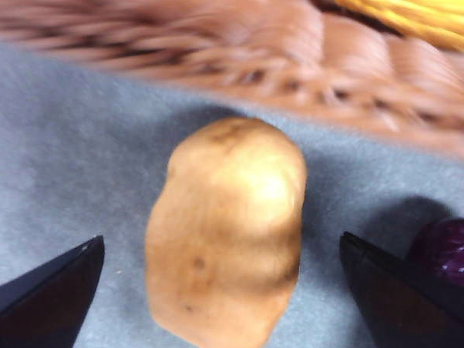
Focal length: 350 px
Q: What's the along-axis gap between the gripper tips and the corn near column 401, row 8?
A: Still 4.4 cm.
Q: How much up or down, in end-effector terms, separates the jaws' aim from the corn near column 401, row 8?
A: Should be 8.5 cm up.
Q: How far from the camera would you say the orange-brown potato near column 228, row 229 is?
A: 11.6 cm, roughly.
